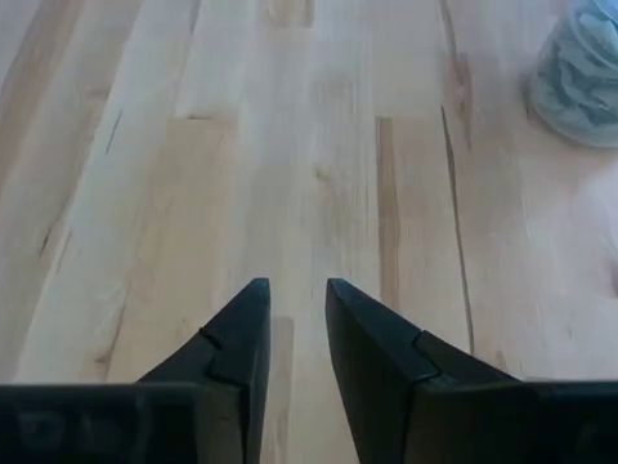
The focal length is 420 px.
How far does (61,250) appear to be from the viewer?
216 mm

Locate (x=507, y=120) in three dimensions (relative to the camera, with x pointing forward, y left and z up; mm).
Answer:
(281, -127, 72)

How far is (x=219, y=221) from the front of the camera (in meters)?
0.232

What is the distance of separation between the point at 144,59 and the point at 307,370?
0.233 meters

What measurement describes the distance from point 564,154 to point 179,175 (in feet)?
0.773

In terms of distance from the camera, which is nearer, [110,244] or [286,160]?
[110,244]

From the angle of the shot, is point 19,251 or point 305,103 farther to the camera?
point 305,103

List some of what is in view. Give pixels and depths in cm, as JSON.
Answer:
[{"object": "cup", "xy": [609, 71], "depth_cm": 22.3}]

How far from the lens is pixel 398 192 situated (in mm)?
250

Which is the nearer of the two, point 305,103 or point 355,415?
point 355,415

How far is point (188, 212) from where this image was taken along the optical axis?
23.3cm

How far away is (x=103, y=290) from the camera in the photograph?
20.9 cm

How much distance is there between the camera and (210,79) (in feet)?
0.911

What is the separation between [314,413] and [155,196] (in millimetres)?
145

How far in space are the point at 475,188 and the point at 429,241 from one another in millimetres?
47

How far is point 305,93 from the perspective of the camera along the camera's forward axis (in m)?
0.279

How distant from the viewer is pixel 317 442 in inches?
7.41

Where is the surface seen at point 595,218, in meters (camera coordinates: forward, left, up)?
(0.253, -0.162, 0.008)
